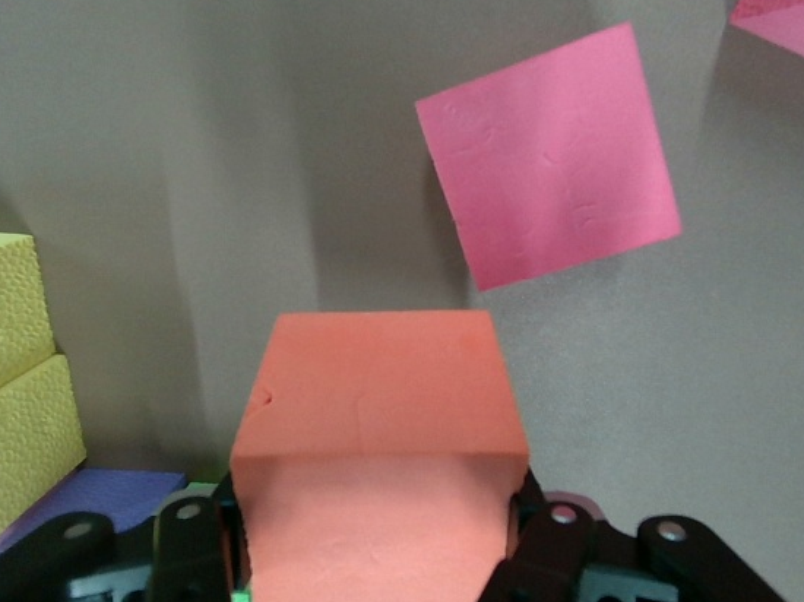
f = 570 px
Which is closest to the camera between the orange block near x=373, y=456 and the red block near x=548, y=155?
Answer:
orange block
Quick check: the red block near x=548, y=155 wider than 11 cm?
Answer:
no
Determine the distance from the red block near x=548, y=155 to the orange block near x=373, y=456. (Unit: cm) Digits only.
Answer:
9.2
